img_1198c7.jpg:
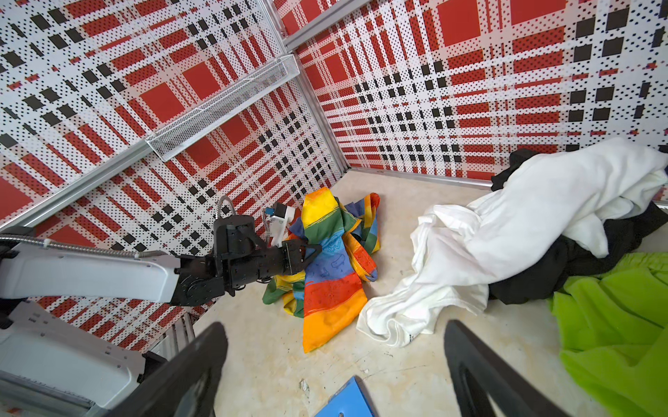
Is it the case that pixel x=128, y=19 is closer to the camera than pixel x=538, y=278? nope
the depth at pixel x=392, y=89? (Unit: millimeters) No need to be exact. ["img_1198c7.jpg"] 626 mm
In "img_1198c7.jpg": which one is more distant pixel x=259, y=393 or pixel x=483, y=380 pixel x=259, y=393
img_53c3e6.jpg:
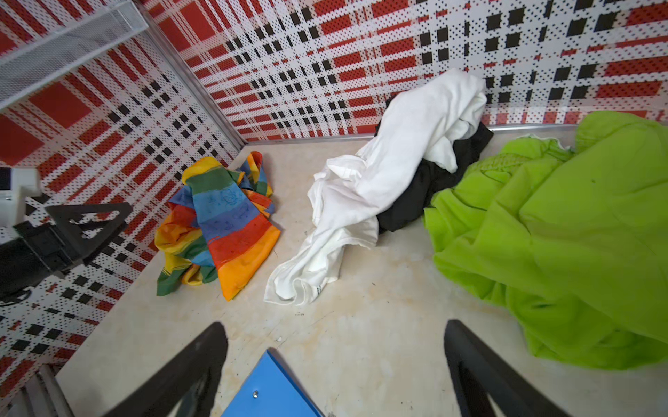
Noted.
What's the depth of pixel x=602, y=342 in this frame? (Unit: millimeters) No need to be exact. 232 mm
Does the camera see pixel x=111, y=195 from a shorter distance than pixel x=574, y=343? nope
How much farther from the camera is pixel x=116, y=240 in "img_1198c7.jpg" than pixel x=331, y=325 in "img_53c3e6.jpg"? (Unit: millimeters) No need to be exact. 245 mm
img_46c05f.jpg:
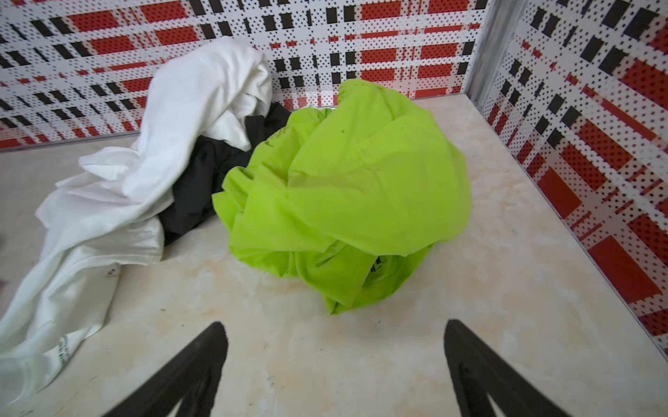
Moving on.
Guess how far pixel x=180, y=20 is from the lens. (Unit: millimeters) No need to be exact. 395 mm
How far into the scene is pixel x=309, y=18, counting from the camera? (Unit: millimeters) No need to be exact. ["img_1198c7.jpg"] 645 mm
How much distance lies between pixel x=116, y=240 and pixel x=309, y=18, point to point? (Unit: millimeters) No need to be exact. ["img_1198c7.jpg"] 754 mm
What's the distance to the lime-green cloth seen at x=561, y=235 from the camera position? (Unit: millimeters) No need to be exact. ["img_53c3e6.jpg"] 208 mm
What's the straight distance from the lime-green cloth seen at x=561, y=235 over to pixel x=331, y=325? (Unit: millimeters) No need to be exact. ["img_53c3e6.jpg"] 293 mm
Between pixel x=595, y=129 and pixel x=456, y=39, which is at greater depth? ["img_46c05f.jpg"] pixel x=456, y=39
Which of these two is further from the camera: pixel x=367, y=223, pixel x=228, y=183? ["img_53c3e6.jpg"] pixel x=228, y=183
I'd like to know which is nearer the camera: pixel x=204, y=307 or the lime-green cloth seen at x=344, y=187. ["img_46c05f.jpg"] the lime-green cloth seen at x=344, y=187
